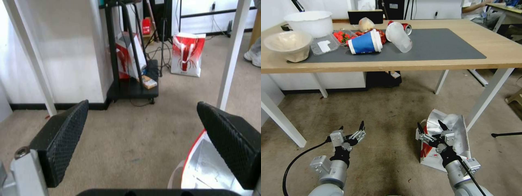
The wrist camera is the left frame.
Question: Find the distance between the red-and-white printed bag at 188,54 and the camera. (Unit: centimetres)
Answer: 123.8 cm.

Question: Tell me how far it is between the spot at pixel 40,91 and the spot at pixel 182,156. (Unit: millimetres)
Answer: 1004 mm.

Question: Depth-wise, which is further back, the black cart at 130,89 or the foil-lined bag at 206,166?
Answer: The black cart.

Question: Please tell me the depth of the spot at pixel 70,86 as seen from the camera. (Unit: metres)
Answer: 1.012 m.

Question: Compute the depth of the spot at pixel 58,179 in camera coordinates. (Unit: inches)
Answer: 2.9 in.

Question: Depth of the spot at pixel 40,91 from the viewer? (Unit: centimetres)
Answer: 96.3 cm.

